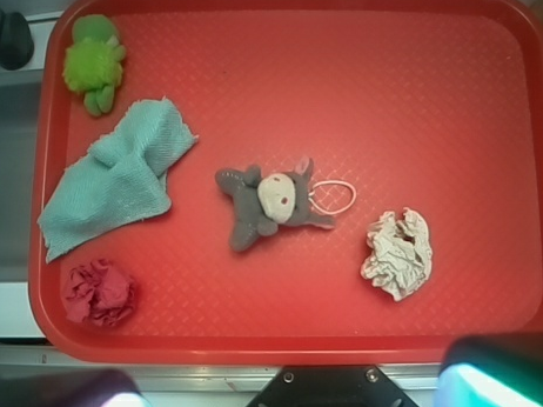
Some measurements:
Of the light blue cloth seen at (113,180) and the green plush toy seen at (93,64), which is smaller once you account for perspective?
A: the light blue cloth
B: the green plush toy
B
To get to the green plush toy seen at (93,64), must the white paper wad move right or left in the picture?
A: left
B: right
A
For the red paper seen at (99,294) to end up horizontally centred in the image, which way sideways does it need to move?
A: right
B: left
A
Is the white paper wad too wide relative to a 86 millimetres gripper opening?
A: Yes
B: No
B
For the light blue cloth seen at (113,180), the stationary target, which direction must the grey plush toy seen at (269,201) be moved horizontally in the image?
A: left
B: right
A
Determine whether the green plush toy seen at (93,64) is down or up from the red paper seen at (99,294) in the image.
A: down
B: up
B
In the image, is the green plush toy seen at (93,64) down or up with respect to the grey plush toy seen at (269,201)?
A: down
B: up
B
